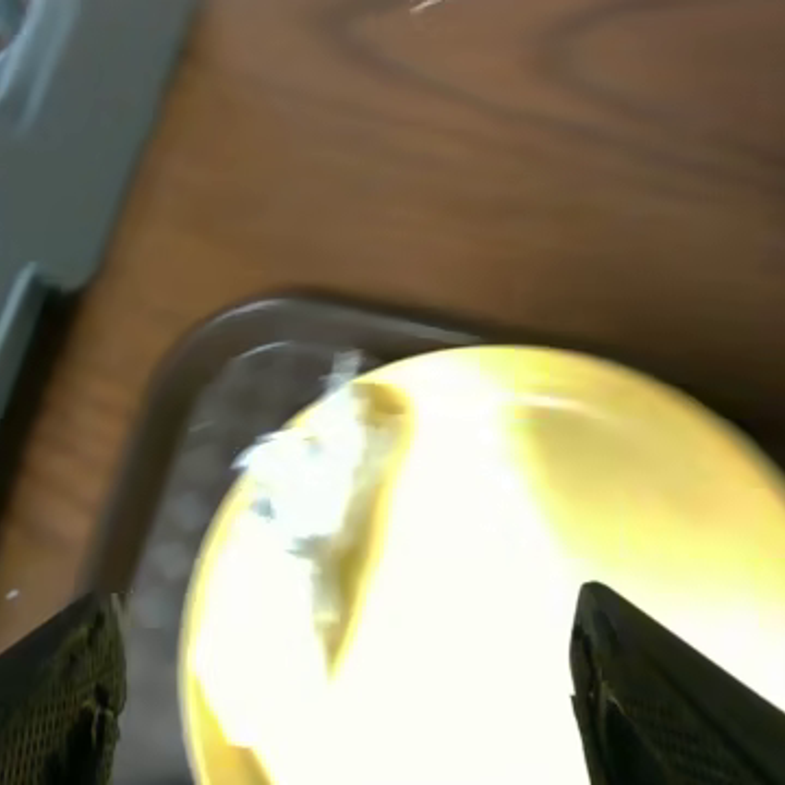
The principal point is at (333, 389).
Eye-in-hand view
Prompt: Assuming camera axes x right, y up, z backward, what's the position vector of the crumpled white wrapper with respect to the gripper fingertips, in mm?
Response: (-7, 14, -122)

